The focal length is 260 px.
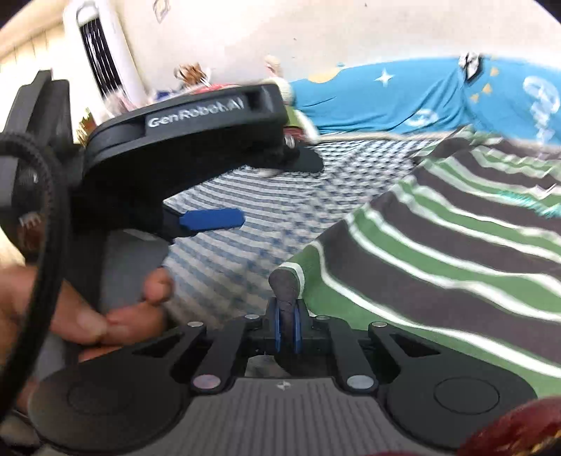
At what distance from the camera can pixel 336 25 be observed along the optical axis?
519 millimetres

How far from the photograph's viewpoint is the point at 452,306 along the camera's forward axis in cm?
15.7

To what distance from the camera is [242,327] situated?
8.7 cm

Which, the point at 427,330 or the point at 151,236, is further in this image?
the point at 151,236

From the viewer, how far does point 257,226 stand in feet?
1.142

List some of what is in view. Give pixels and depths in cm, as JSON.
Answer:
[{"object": "striped garment", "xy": [456, 253], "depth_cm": 19.5}, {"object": "blue-and-white checked bedspread", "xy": [245, 253], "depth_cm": 30.4}]

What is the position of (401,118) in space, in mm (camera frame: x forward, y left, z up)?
(473, -256, 263)

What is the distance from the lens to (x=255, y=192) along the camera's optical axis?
0.450 meters

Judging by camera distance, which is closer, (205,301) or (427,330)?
(427,330)

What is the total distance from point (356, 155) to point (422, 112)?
18.9 centimetres

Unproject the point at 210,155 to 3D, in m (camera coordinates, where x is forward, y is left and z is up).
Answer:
(0.112, 0.032, 0.039)

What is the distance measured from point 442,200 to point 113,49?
1730 millimetres

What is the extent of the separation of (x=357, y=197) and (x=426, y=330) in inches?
8.67

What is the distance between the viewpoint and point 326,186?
0.386 metres

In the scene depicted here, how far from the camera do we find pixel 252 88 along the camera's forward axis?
91 millimetres

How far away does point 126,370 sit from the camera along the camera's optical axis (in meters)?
0.054

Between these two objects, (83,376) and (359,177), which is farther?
(359,177)

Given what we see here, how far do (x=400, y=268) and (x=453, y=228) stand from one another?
3.16 inches
